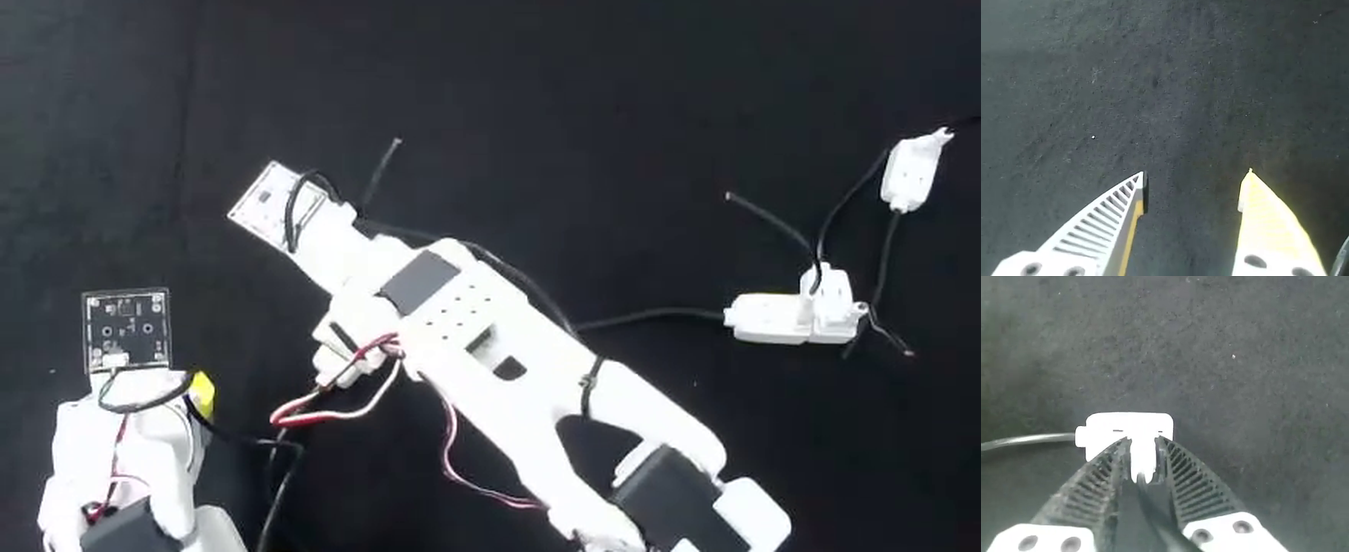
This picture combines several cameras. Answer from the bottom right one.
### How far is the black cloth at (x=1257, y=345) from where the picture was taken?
15.7 cm

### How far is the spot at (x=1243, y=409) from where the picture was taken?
16.2 cm

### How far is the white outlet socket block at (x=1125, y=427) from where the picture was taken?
13.7 cm

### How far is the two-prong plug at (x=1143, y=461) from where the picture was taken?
12.6 cm

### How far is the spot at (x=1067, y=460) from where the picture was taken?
15.8 cm

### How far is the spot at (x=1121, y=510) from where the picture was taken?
16.4 cm

